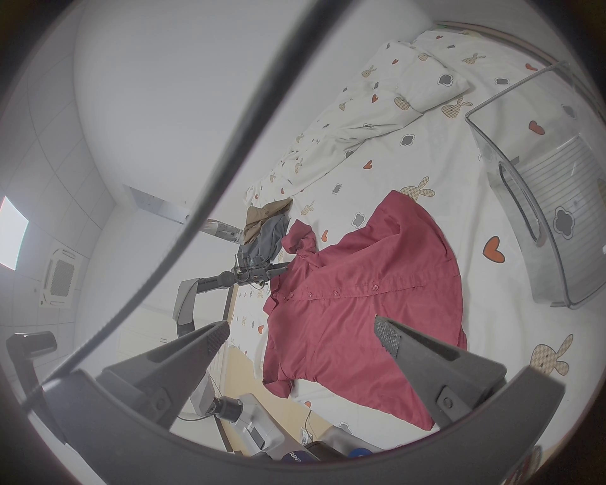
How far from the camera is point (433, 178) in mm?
273

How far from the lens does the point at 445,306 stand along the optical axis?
0.188 meters

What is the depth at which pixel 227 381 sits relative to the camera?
6.535ft

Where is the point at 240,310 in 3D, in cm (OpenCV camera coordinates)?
(-44.0, 47.7, 105.4)

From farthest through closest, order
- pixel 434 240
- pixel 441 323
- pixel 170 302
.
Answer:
1. pixel 170 302
2. pixel 434 240
3. pixel 441 323

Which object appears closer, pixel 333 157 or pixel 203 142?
pixel 333 157

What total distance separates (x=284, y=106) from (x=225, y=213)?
1675mm

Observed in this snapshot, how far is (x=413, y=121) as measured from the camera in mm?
342

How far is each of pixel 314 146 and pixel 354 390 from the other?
2.730 feet

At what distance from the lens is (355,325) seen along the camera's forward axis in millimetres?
324

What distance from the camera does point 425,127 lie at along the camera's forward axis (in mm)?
305

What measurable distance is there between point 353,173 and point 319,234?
244mm

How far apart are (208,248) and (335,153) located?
343.3 centimetres

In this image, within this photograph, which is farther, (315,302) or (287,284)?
(287,284)

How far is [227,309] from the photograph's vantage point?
9.395 feet

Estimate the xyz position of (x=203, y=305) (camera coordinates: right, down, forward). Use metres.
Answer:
(-1.843, 1.162, 2.649)

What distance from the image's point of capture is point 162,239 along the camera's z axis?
2.706m

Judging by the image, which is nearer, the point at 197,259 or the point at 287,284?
the point at 287,284

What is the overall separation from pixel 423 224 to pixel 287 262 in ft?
1.670

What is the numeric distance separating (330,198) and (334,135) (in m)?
0.246

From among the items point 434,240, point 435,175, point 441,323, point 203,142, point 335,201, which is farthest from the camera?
point 203,142

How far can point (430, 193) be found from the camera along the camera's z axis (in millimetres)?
273

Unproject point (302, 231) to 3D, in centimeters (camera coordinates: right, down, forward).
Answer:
(0.0, -4.0, 60.3)
